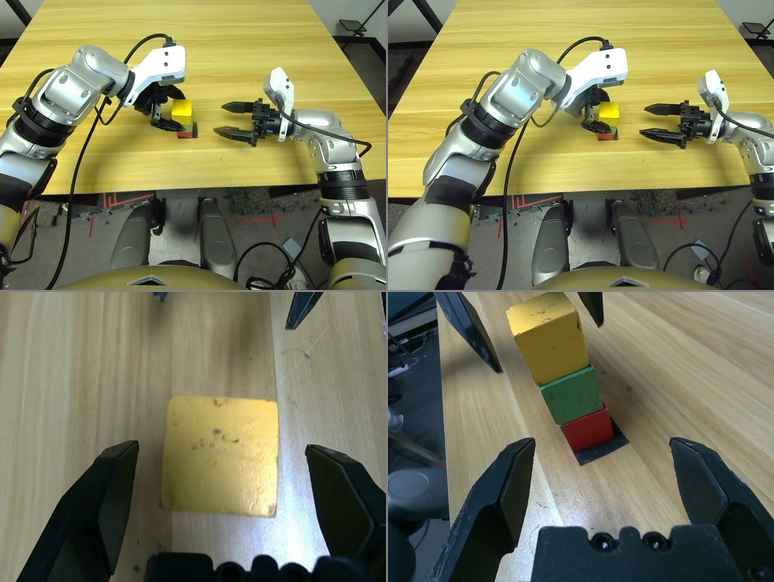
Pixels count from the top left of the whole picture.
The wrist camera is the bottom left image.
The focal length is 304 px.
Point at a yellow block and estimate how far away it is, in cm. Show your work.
Position in the image: (223, 455)
Edges: (218, 512), (223, 397)
Size in the image = √((223 - 218)² + (512 - 397)²) = 115 px
Real size ≈ 4.0 cm
Distance from the camera = focal length · real size / size in the image = 304 · 4.0 / 115 = 10.6 cm
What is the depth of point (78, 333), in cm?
24.7
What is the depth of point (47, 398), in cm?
23.6
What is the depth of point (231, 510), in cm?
10.2
